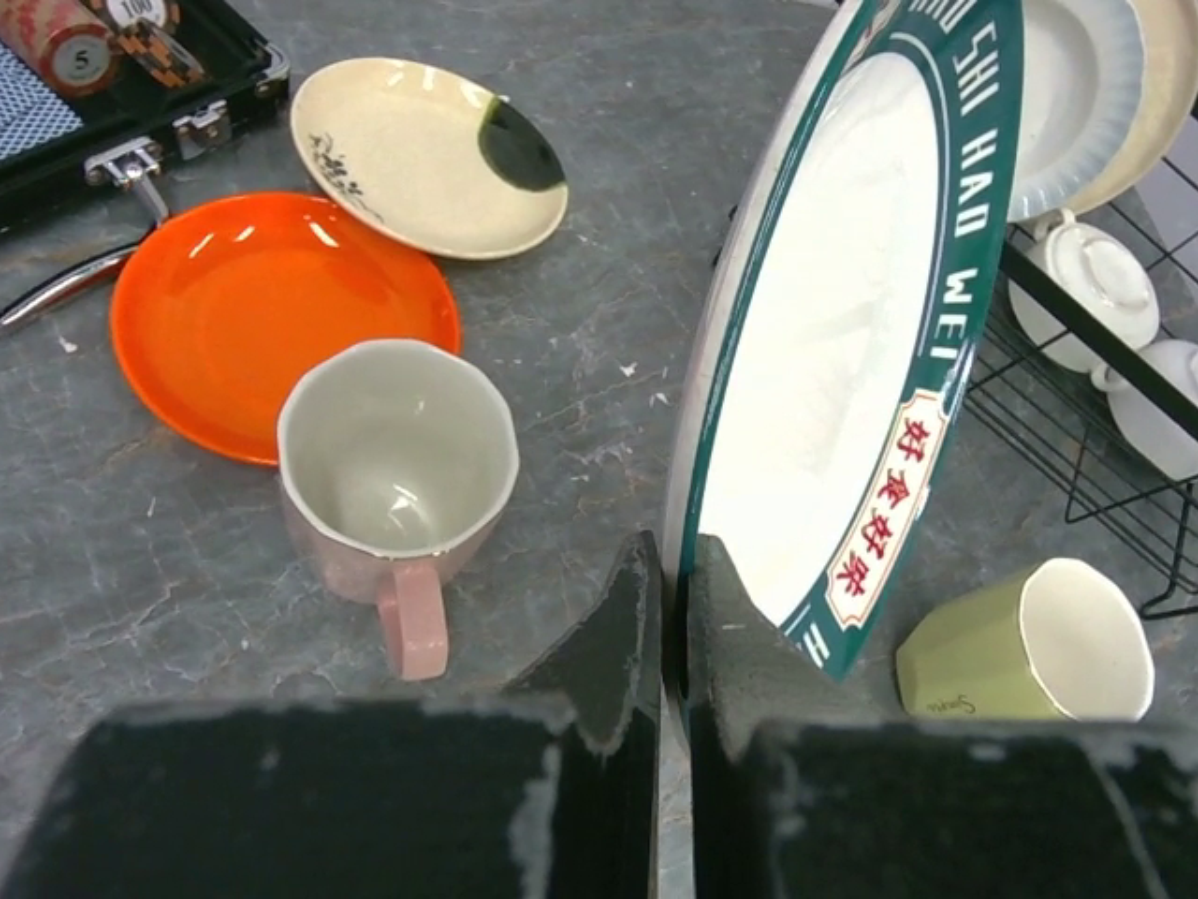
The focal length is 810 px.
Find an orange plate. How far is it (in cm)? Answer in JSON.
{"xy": [277, 309], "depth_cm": 39.4}
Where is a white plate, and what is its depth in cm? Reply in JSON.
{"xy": [1082, 77], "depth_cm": 55.1}
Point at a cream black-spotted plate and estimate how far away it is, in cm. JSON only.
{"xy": [429, 152], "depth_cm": 46.7}
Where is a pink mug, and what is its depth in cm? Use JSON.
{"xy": [394, 459], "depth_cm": 34.5}
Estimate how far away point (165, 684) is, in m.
0.322
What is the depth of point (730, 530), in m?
0.191
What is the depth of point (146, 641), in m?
0.325
